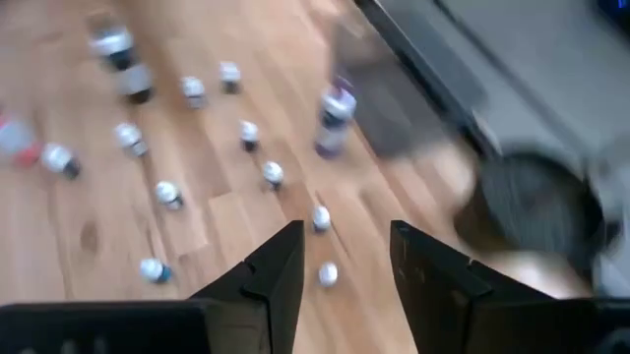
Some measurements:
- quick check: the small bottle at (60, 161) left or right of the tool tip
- left
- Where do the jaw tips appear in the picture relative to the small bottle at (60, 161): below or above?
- below
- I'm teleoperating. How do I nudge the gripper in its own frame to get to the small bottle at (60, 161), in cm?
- 28.7 centimeters left; 4.4 centimeters down; 22.3 centimeters forward
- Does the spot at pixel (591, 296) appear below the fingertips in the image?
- yes
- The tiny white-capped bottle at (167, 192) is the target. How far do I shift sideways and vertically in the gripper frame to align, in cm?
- 16.7 centimeters left; 7.1 centimeters down
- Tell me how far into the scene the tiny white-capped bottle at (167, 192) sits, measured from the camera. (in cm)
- approximately 32.4 centimeters
